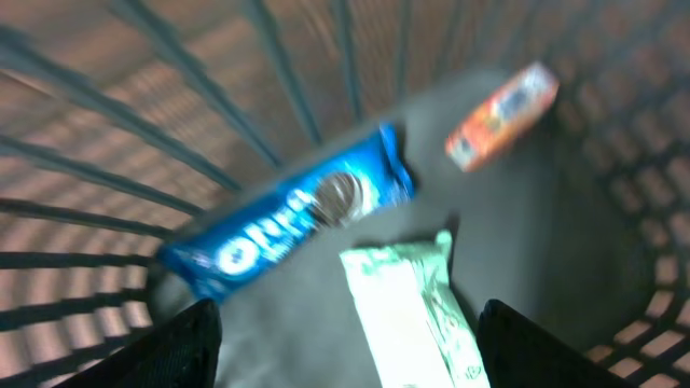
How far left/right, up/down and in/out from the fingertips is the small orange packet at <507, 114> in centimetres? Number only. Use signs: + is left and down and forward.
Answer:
(-11.3, -1.5, 17.6)
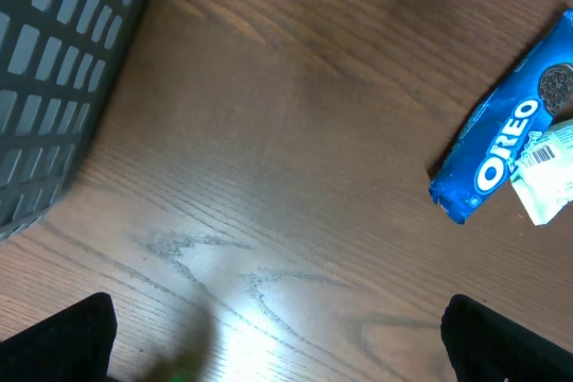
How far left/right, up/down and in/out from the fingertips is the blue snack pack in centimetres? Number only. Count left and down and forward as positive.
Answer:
(-20.4, -0.2, 22.2)
